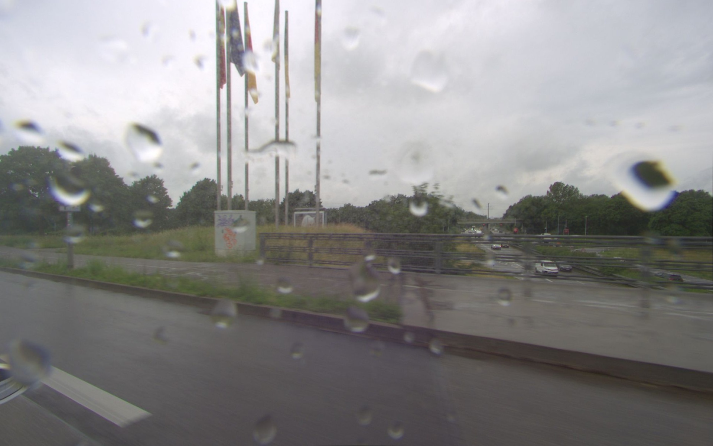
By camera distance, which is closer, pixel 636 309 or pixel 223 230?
pixel 636 309

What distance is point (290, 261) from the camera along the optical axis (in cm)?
1319

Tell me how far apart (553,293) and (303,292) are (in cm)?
491

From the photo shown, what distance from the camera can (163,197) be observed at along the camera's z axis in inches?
2765

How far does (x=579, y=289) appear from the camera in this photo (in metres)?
7.57

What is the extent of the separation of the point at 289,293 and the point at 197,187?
7751cm

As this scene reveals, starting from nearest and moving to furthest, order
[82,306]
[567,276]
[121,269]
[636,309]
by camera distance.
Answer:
1. [636,309]
2. [82,306]
3. [567,276]
4. [121,269]

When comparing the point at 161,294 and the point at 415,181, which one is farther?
the point at 415,181

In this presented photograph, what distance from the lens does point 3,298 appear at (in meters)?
7.89

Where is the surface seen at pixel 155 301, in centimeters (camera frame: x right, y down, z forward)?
(-428, 147, 774)

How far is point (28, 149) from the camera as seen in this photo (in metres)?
48.1

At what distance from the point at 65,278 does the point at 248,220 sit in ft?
21.5

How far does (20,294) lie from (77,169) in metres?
53.7

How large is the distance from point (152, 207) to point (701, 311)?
7706 cm

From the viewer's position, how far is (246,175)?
3198 cm

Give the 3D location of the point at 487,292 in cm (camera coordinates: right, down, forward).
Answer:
(262, 122, 735)

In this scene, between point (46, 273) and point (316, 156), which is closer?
point (46, 273)

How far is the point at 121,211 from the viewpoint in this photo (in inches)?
2341

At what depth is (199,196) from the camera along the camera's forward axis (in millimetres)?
76306

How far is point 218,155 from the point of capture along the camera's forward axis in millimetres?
28650

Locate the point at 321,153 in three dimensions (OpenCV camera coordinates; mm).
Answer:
(-2746, -5669, 28088)

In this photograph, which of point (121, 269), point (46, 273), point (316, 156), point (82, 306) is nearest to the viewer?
point (82, 306)

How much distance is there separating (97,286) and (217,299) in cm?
519
